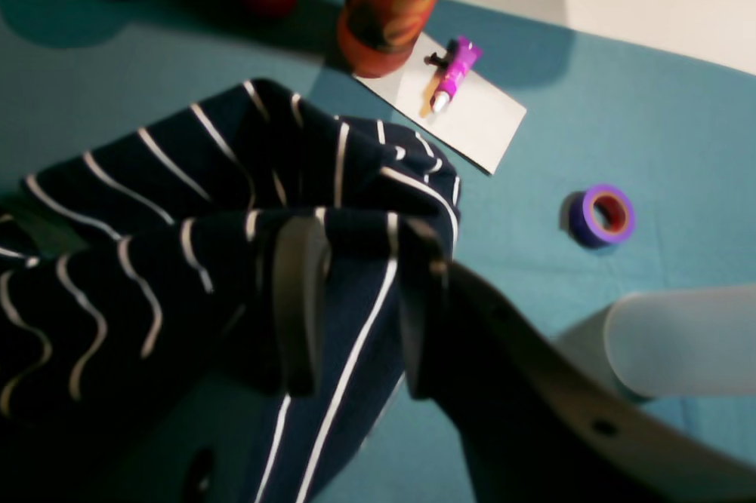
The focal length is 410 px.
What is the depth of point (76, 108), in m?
0.27
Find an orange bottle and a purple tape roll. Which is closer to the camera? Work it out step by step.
Orange bottle: pixel (378, 30), depth ≈ 28.5 cm
Purple tape roll: pixel (602, 215), depth ≈ 35.1 cm
Compare the depths: 28.5 < 35.1
Closer to the camera: orange bottle
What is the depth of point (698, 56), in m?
0.45
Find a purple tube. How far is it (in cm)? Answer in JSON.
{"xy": [454, 71], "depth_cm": 34.0}
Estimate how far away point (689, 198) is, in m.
0.39
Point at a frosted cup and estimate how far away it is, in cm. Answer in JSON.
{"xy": [711, 338], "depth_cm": 26.3}
